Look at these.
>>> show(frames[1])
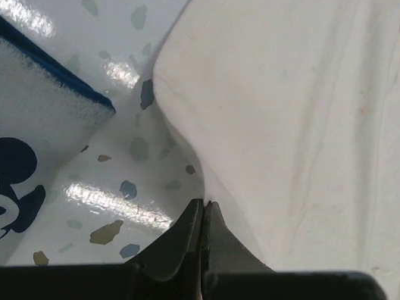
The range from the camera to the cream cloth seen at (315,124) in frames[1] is thirty centimetres.
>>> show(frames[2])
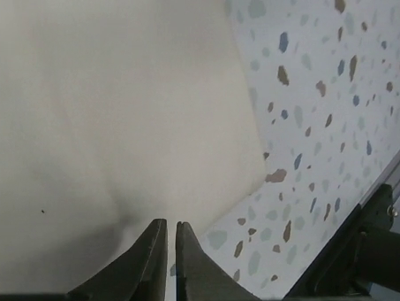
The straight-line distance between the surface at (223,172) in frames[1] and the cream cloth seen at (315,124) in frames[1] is eleven centimetres.
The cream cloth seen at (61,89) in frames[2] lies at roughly fourteen centimetres from the camera.
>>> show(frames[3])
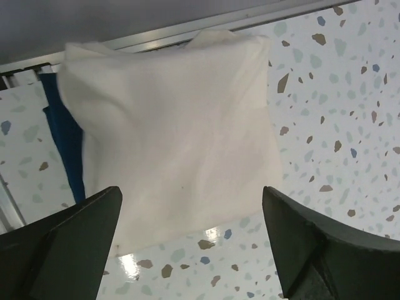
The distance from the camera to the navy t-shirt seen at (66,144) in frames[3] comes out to twenty-six centimetres.
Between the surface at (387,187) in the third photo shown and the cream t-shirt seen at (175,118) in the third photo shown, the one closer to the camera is the cream t-shirt seen at (175,118) in the third photo shown.
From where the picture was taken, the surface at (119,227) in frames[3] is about twenty-eight centimetres away.
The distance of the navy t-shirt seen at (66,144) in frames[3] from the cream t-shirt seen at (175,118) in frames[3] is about twelve centimetres.
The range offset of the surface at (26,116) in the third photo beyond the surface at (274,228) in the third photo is fifteen centimetres.
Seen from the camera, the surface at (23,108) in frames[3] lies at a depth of twenty-seven centimetres.
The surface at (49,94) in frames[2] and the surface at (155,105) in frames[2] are five centimetres apart.
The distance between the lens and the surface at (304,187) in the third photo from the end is thirty-one centimetres.
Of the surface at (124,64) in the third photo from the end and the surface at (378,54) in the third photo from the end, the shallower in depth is the surface at (124,64) in the third photo from the end.
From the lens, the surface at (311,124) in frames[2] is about thirty-two centimetres away.
